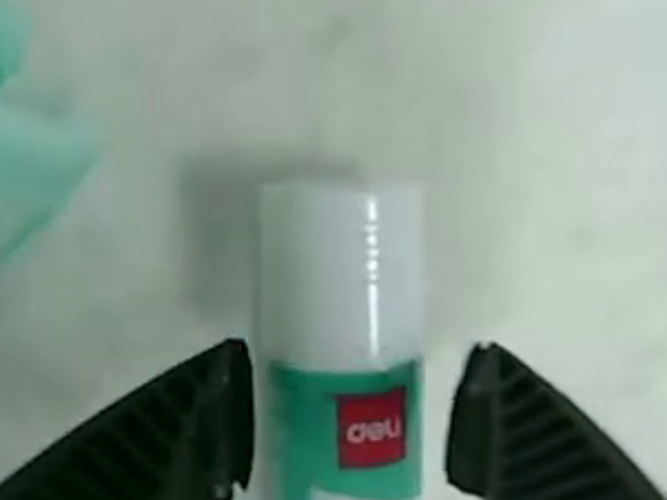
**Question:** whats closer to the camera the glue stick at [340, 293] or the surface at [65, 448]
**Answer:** Comparing how far the glue stick at [340, 293] and the surface at [65, 448] are from the camera, the nearer is the surface at [65, 448].

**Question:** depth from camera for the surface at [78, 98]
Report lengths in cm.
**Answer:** The surface at [78, 98] is at a depth of 16.0 centimeters.

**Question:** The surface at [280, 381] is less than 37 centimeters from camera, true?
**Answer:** Yes

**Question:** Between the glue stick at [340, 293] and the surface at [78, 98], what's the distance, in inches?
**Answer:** The distance from the glue stick at [340, 293] to the surface at [78, 98] is 2.2 inches.

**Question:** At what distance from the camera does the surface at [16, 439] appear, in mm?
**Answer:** The surface at [16, 439] is at a depth of 168 millimeters.

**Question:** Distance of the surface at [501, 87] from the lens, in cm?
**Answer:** Looking through the camera, the surface at [501, 87] is about 16.6 centimeters away.

